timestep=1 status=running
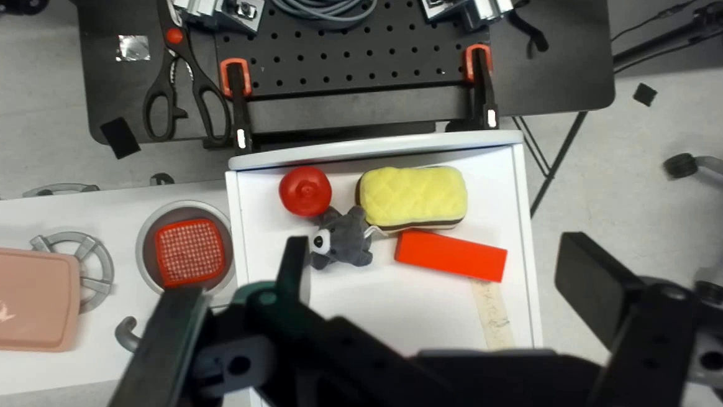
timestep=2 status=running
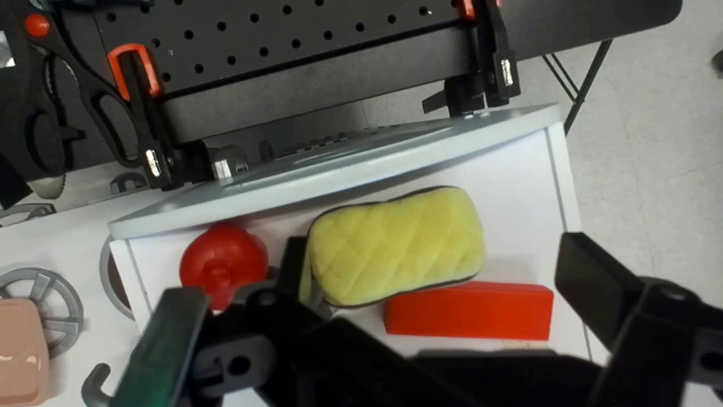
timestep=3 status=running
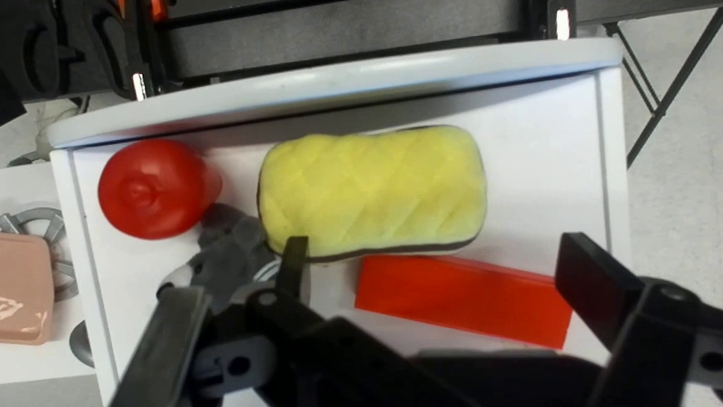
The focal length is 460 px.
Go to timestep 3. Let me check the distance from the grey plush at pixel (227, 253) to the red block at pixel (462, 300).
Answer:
10.1 centimetres
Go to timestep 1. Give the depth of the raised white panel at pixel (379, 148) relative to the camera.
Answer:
33.7 centimetres
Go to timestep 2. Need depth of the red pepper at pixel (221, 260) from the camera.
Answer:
20.7 centimetres
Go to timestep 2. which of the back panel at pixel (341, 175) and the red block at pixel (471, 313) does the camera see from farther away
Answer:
the red block
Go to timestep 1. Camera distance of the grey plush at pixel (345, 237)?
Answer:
33.4 centimetres
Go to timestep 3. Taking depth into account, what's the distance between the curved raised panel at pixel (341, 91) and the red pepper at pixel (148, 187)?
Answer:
7.9 centimetres
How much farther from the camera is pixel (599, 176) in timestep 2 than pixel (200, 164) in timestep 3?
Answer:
97.4 centimetres
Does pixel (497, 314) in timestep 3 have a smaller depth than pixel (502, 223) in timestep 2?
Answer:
yes
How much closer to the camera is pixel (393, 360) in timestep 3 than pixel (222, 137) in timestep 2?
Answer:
38.7 centimetres
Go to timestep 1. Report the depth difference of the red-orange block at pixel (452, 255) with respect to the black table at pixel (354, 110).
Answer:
-13.5 centimetres
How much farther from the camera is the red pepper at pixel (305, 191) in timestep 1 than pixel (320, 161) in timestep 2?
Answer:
7.0 centimetres
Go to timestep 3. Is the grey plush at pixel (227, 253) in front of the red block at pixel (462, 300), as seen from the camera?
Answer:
yes
